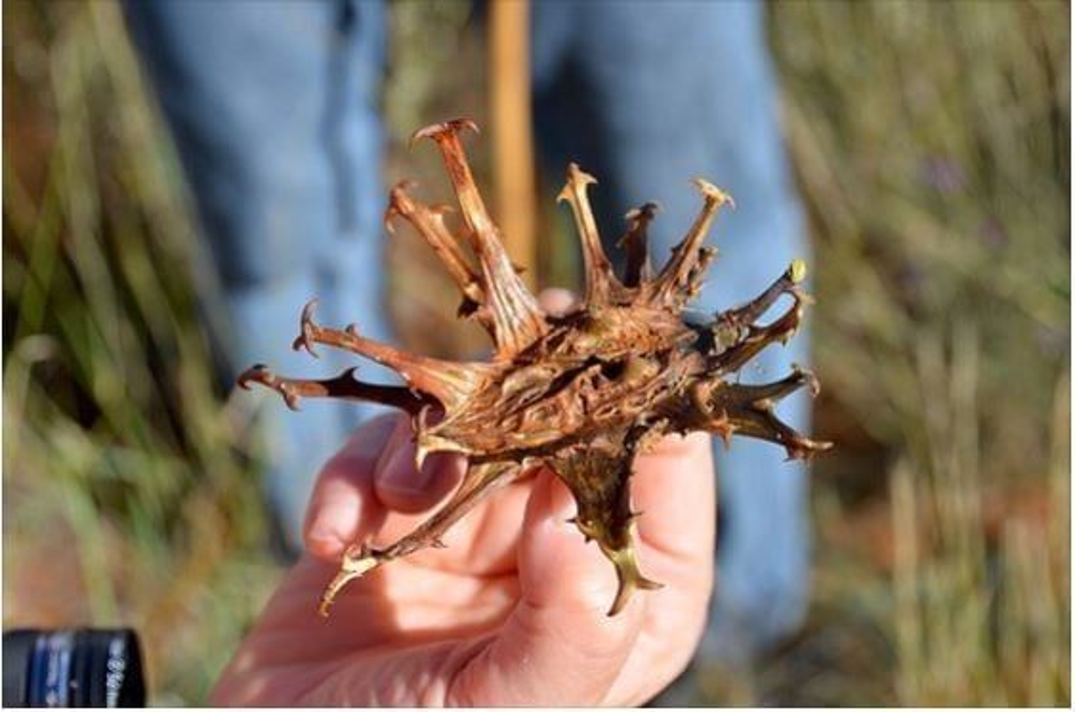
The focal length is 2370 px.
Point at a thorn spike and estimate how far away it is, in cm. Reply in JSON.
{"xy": [489, 251], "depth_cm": 45.4}
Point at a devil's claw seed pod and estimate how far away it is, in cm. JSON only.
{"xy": [566, 367], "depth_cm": 45.6}
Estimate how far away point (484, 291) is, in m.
0.458
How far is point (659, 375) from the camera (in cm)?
44.5
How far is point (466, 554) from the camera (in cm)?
54.0
